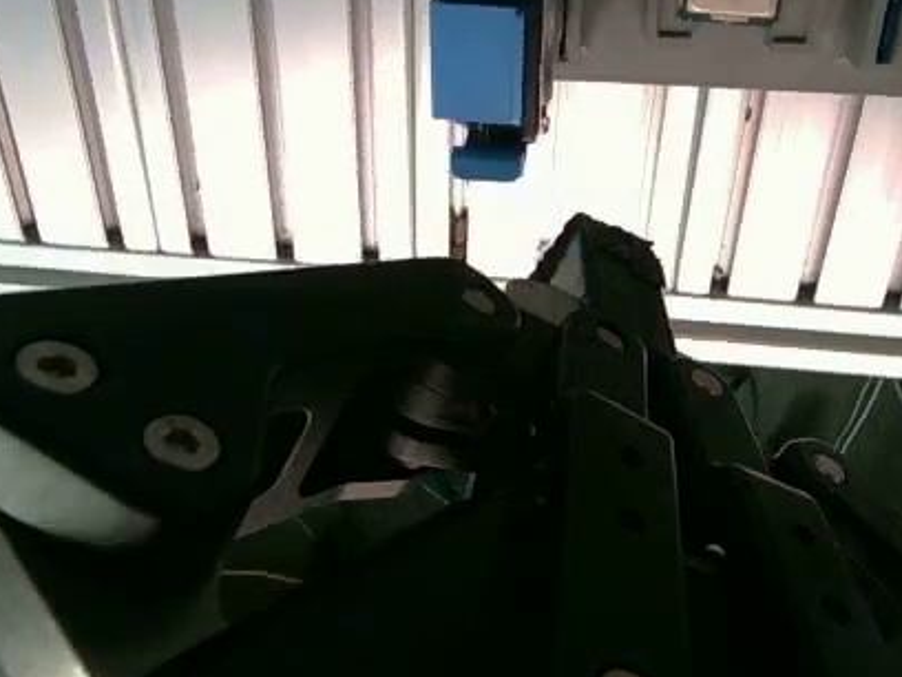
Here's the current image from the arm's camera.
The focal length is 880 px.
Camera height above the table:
0.356 m.
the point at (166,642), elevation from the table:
0.312 m.
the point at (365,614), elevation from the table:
0.309 m.
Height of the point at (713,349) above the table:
0.000 m.
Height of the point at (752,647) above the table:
0.299 m.
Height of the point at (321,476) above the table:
0.280 m.
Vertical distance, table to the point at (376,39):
0.000 m.
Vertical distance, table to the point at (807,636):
0.302 m.
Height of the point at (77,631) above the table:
0.314 m.
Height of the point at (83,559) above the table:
0.309 m.
